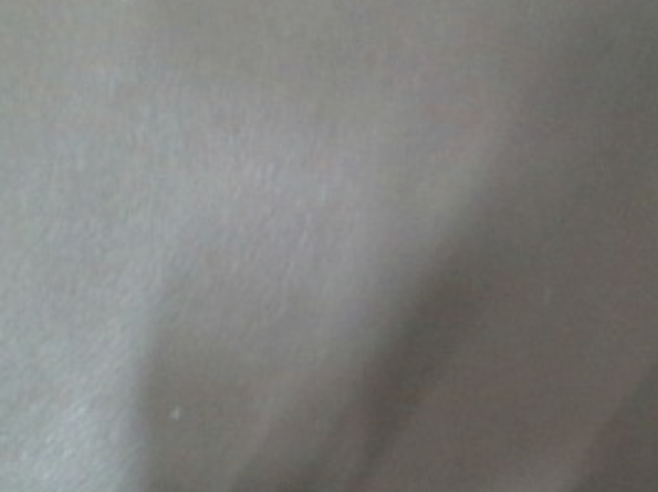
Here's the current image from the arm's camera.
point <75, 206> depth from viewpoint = 15.3 cm
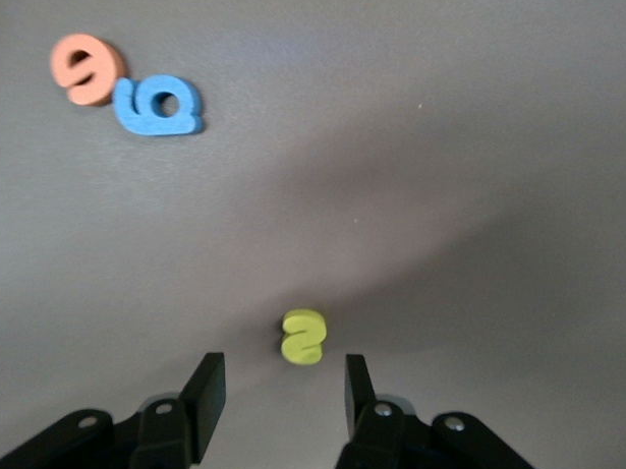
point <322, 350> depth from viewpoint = 19.3 cm
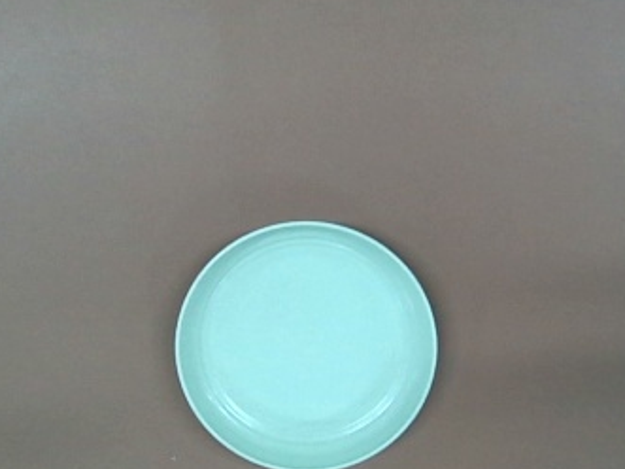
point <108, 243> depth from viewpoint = 57.3 cm
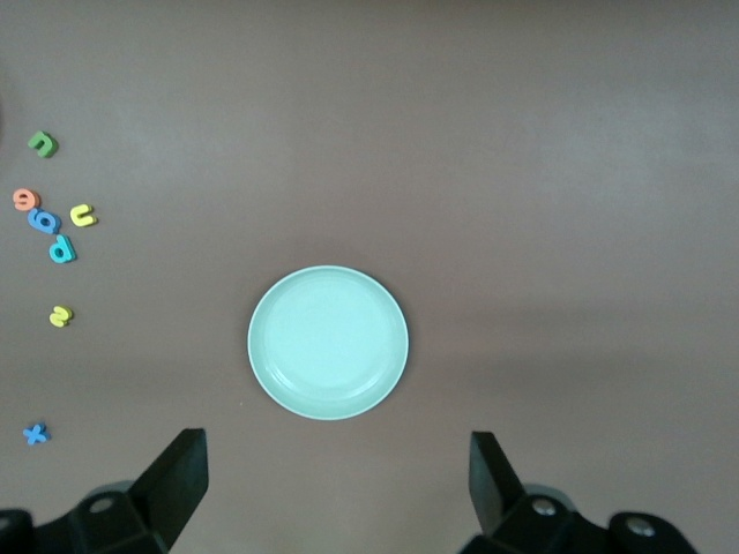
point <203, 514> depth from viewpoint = 61.7 cm
